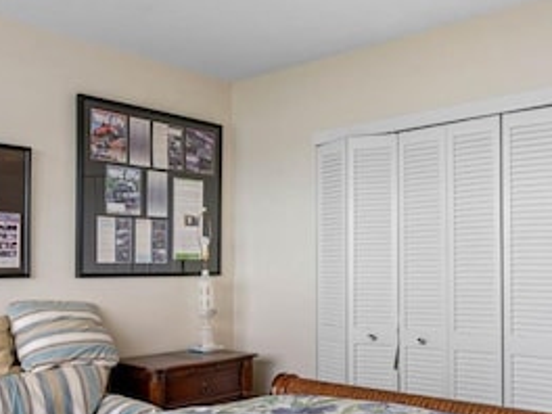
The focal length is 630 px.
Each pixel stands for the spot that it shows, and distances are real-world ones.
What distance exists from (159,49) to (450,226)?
6.61 feet

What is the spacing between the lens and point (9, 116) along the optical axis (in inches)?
141

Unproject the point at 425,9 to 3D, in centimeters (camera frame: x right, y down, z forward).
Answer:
(78, -100, 322)

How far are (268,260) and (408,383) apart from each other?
1342 millimetres

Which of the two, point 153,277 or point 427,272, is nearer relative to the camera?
point 427,272

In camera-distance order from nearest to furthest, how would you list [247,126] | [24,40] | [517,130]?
[517,130], [24,40], [247,126]

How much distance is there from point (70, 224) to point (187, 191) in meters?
0.79

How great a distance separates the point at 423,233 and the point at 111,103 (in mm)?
1948

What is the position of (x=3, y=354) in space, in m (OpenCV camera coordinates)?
(-1.25, 0.71, 3.18)

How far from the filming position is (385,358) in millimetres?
3513

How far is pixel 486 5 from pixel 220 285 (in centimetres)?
247

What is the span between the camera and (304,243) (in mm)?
4070

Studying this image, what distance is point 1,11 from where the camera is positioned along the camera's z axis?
353cm

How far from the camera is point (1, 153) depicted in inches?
138

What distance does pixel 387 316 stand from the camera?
11.6 feet

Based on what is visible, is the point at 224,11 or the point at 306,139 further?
the point at 306,139

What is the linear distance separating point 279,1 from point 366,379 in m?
2.11

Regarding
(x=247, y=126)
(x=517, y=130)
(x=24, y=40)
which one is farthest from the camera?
(x=247, y=126)

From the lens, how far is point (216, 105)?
4.52 meters

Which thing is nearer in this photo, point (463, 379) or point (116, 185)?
point (463, 379)

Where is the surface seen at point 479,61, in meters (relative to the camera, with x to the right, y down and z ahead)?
(1.08, -0.76, 3.26)

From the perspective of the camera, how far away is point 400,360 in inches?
135

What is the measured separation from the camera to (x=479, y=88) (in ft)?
10.6
